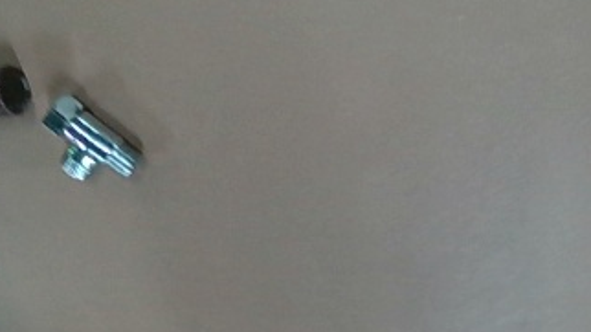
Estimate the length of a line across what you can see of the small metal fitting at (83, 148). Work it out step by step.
True size ≈ 3.8 cm
Edge pixels: (66, 171), (104, 124)
Size in pixels = √((104 - 66)² + (171 - 124)²) = 60 px
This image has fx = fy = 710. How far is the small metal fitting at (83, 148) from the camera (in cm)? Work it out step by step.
Depth = focal length × true size / size in pixels = 710 × 3.8 / 60 = 45.0 cm
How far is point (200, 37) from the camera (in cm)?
40.2
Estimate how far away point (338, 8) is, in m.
0.38
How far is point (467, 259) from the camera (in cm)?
43.9
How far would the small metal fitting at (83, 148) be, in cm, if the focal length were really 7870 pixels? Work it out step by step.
Depth = focal length × true size / size in pixels = 7870 × 3.8 / 60 = 498.4 cm
